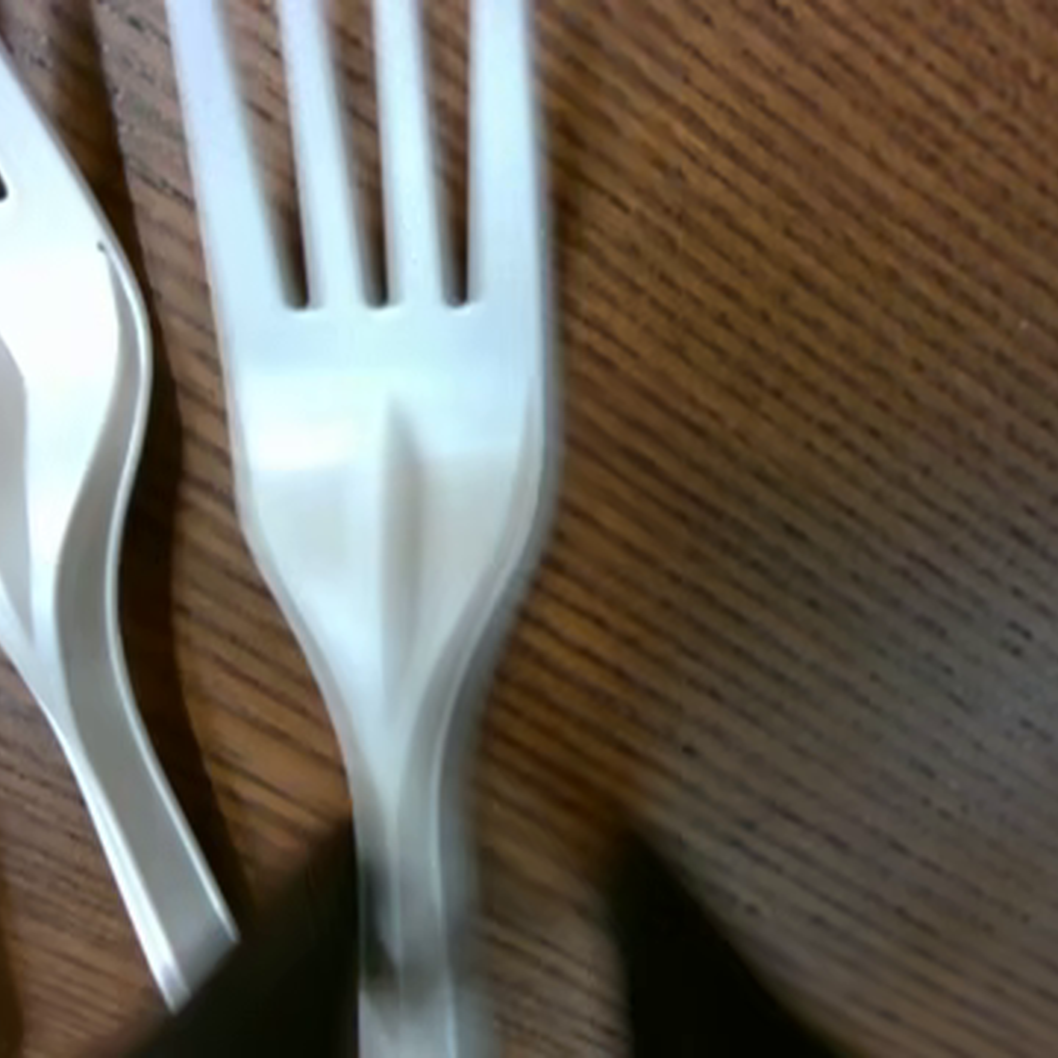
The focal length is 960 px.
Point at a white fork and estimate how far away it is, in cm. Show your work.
Position in the image: (392, 395)
Endpoints: (248, 535), (549, 506)
Size in the image = √((549 - 248)² + (535 - 506)²) = 302 px
Real size ≈ 2.7 cm
Depth = focal length · real size / size in the image = 960 · 2.7 / 302 = 8.6 cm
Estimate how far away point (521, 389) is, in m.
0.080
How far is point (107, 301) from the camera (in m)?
0.077
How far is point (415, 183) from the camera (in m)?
0.076
